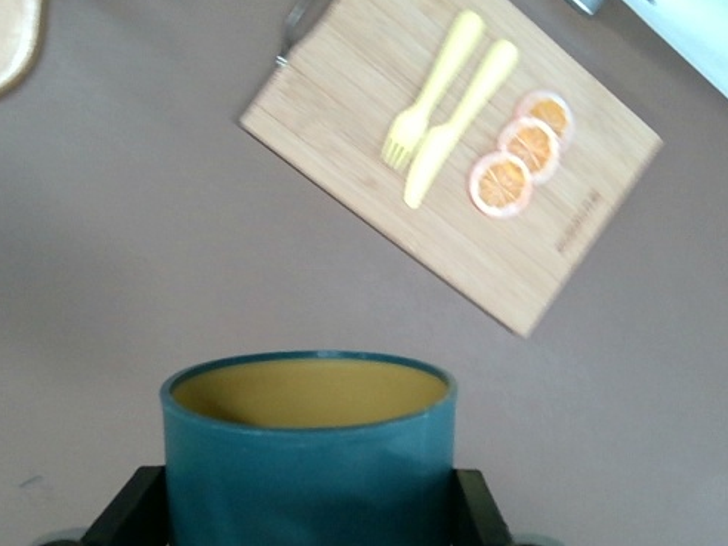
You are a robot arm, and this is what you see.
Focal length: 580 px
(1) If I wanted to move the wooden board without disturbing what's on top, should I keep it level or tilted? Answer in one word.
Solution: Level
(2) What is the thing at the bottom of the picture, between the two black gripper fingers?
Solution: It is a cup, seen from above and to the side.
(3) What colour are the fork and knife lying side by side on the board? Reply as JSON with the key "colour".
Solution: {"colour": "pale yellow"}
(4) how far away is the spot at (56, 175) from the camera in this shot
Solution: About 18.7 inches
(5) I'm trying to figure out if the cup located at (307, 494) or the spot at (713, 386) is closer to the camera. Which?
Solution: The cup located at (307, 494)
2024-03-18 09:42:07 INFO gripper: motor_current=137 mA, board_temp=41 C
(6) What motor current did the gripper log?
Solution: 137 mA
